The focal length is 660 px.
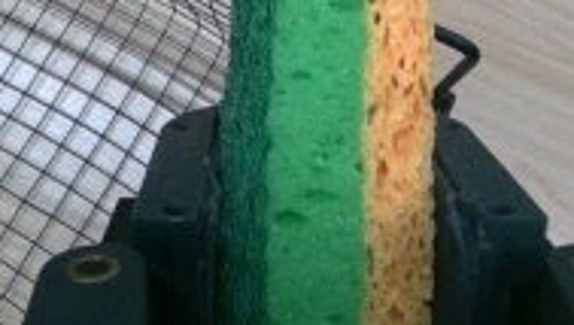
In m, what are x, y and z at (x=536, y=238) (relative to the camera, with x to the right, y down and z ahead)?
(0.028, 0.008, 0.075)

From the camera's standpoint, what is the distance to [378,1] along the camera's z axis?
83 mm

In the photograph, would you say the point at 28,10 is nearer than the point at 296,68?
No

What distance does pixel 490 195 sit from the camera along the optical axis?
0.079 metres

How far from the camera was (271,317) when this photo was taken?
79 mm

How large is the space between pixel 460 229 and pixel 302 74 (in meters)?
0.026

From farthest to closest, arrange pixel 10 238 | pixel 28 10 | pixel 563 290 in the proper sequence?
pixel 28 10 → pixel 10 238 → pixel 563 290

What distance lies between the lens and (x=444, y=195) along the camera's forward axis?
3.24 inches

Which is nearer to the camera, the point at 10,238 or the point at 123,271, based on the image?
the point at 123,271

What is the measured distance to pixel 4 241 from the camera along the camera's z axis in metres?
0.262

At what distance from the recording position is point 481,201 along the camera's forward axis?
7.8cm

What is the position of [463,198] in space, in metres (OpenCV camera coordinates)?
(0.021, 0.004, 0.080)

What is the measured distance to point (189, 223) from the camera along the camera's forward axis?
75 millimetres

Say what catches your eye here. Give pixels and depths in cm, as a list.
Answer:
- sponge (326, 177): 7.9 cm

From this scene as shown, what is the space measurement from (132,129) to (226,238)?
204 millimetres

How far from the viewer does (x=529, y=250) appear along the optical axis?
0.076 metres

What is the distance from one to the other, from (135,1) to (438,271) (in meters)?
0.241
